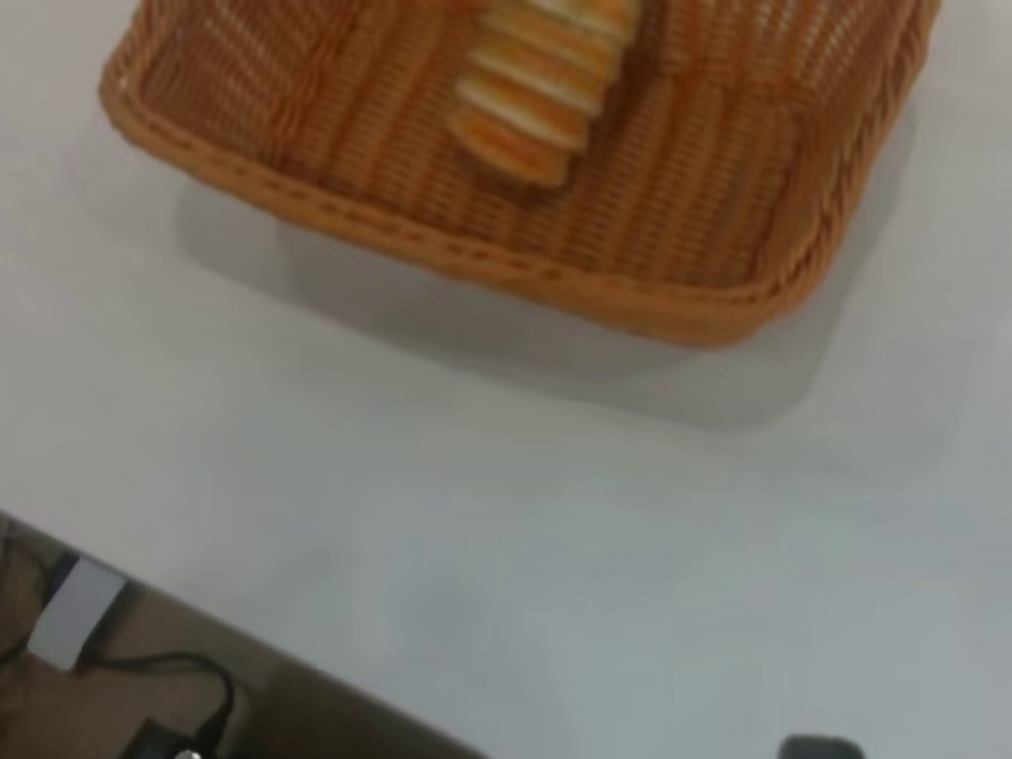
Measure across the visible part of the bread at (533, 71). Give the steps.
Physical size ~ 5.7 cm
Edges: (475, 46), (603, 101)
Size in pixels = sqrt((603 - 475)**2 + (101 - 46)**2) = 139 px
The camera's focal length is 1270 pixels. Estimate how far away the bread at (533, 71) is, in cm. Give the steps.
Distance from the camera = focal length * physical size / size in pixels = 1270 * 5.7 / 139 = 52.1 cm
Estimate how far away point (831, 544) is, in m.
0.499
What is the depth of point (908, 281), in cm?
54.0
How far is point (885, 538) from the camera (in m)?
0.498
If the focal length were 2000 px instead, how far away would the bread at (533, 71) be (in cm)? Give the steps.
Distance from the camera = focal length * physical size / size in pixels = 2000 * 5.7 / 139 = 82.0 cm
